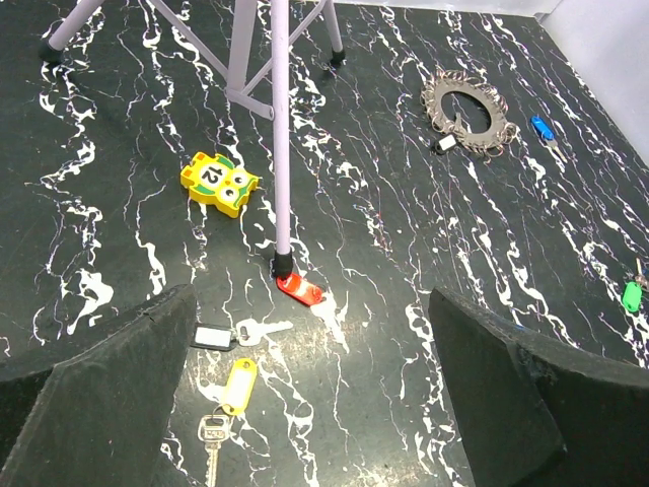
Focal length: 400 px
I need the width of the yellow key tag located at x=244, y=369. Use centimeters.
I'd put it at 2.2 centimeters.
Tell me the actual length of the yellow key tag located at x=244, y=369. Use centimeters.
I'd say 4.9 centimeters.
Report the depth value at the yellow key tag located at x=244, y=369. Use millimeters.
About 353 millimeters.
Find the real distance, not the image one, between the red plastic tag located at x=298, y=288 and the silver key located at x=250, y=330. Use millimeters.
About 64 millimeters.
